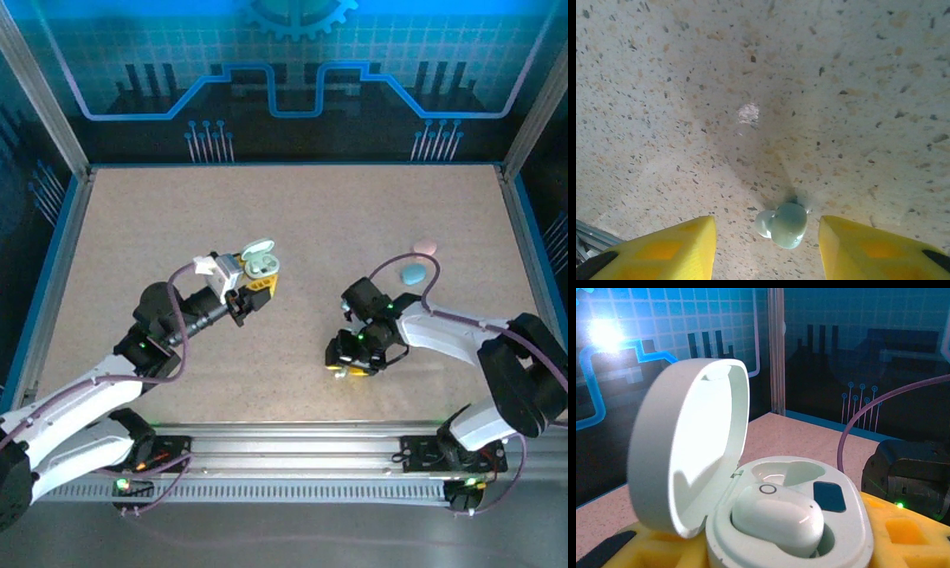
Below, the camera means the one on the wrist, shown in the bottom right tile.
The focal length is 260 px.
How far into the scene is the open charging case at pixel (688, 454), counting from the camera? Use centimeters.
The depth is 6.7 centimeters.

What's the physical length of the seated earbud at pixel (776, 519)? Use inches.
0.8 inches end to end.

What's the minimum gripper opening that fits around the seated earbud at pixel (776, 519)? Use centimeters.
1.3 centimeters wide.

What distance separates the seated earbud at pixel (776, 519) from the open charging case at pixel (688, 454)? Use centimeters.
That's roughly 2.9 centimeters.

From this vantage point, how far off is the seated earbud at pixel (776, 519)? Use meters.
0.056 meters or so.

